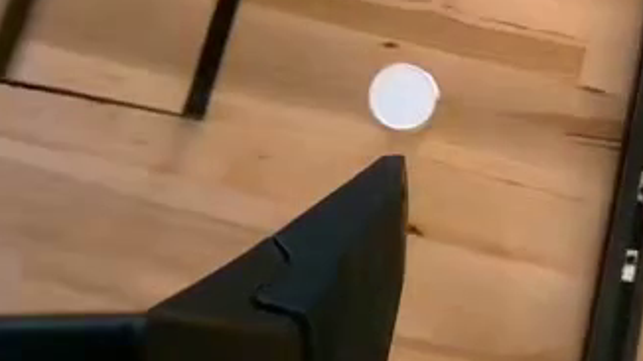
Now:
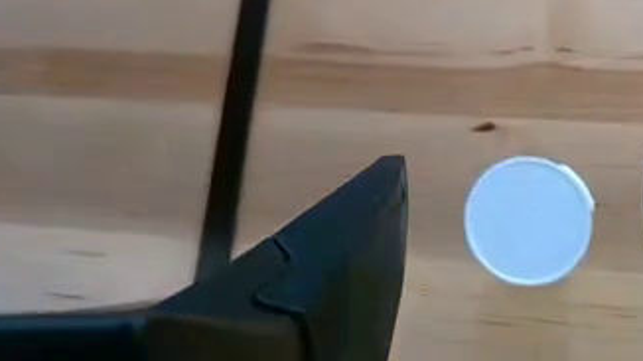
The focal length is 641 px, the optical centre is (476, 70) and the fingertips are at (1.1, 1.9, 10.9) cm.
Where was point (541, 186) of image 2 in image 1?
[413, 82]
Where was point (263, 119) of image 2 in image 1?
[244, 11]
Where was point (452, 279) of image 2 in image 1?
[352, 127]
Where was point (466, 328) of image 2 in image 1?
[355, 156]
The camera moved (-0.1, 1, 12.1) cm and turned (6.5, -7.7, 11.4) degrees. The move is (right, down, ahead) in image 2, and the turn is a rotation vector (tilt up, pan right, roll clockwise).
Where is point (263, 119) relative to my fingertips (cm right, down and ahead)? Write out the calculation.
In image 1: (244, 11)
Lens distortion: small
Corrected for the turn = (244, 11) rotated by (-6.5, 7.7, -11.4) degrees = (337, 121)
Parallax in x = 337 − 263 = 74 px
Pixels from centre = 337 − 476 = -139 px
Depth = (focal length × move right − pixels from centre × move ahead) / parallax = (641 × (-0.1) − (-139) × 12.1) / 74 = (-64.1 − (-1681.9)) / 74 = 1617.8 / 74 = 21.9 cm
Right of the camera = (x − centre x) × depth / focal length = (263 − 476) × 21.9 / 641 = -7.3 cm
Down from the camera = (y − centre y) × depth / focal length = (119 − 70) × 21.9 / 641 = 1.7 cm
Offset = (right, down, depth) − fingertips = (-7.3, 1.7, 21.9) − (1.1, 1.9, 10.9) = (-8.4, -0.2, 11.0) cm
Between the fingers? no
